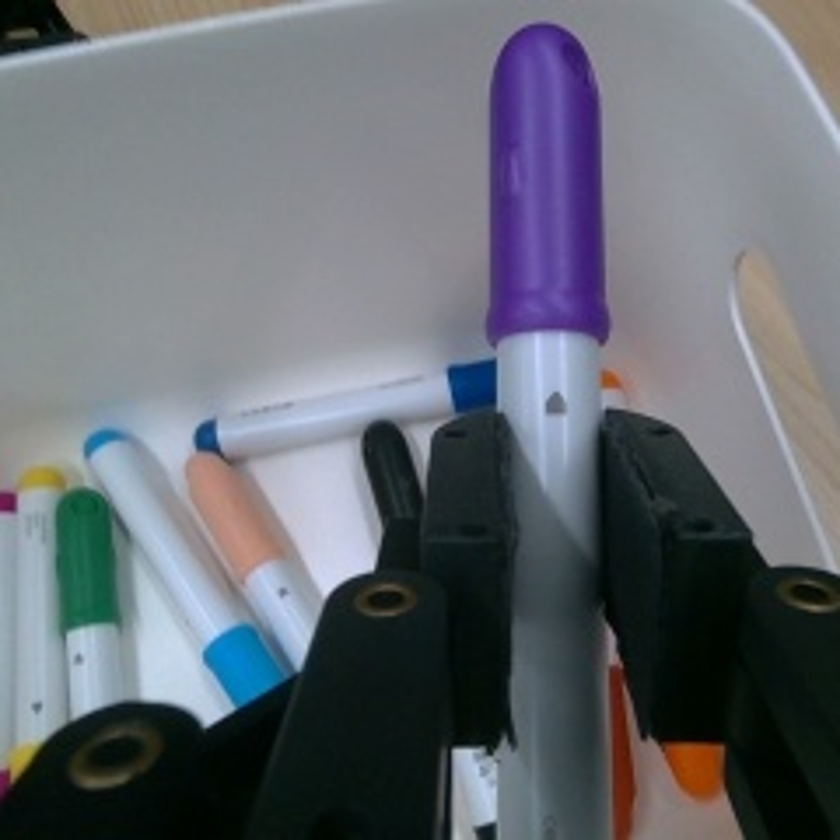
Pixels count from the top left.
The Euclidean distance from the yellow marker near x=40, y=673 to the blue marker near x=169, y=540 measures 5.2 centimetres.
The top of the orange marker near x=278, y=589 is 1.7 centimetres above the table.
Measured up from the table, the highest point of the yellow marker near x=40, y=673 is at 1.7 centimetres.
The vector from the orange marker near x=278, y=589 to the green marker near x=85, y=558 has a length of 6.2 centimetres.
